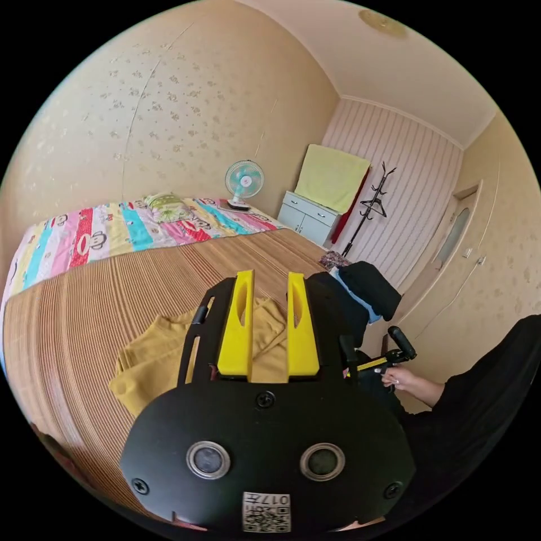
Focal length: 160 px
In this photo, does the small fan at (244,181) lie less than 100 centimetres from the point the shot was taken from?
no
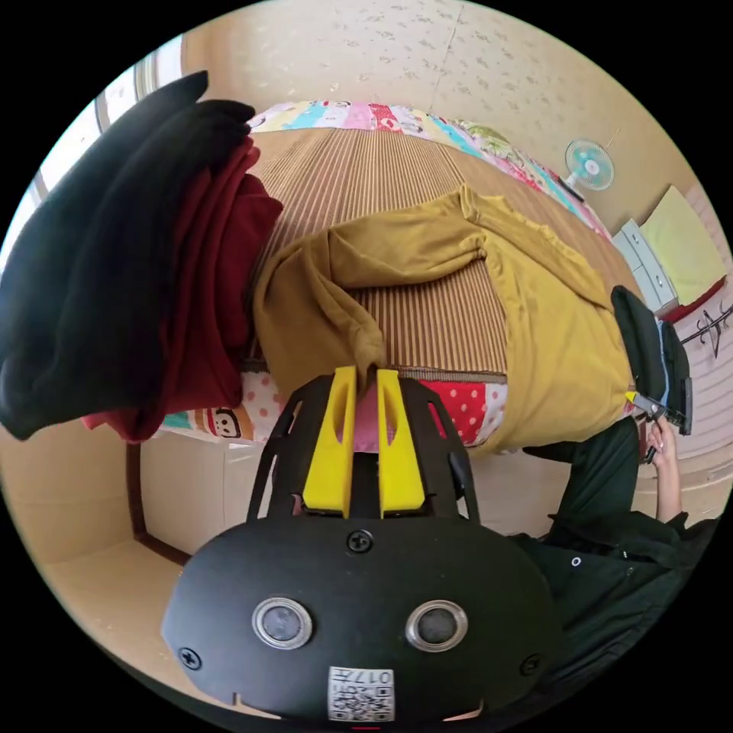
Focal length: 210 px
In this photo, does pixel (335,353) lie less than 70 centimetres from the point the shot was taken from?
yes
